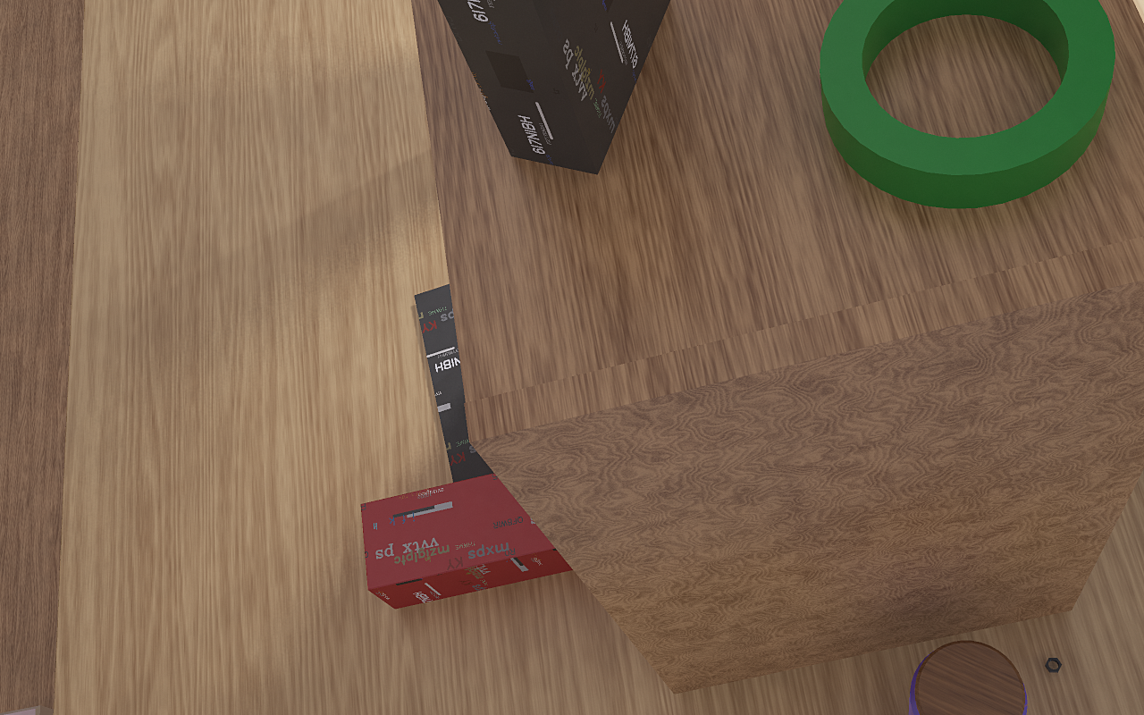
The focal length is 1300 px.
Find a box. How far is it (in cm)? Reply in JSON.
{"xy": [452, 542], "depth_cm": 99.1}
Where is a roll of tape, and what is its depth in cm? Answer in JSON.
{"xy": [965, 160], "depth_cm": 47.7}
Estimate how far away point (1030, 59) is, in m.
0.516
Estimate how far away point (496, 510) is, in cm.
99.4
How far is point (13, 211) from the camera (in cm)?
233.2
